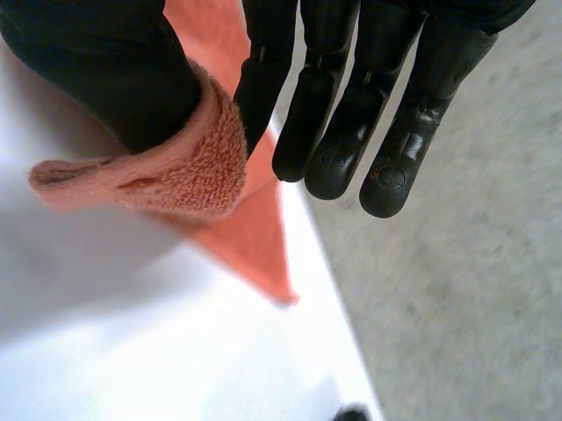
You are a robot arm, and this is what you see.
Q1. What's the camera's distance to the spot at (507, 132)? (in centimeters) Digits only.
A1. 52.5

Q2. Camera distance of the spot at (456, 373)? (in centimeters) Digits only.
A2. 53.9

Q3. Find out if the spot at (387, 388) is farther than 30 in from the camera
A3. no

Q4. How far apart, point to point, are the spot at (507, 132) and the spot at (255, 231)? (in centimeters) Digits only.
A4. 42.5

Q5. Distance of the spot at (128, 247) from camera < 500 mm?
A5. yes

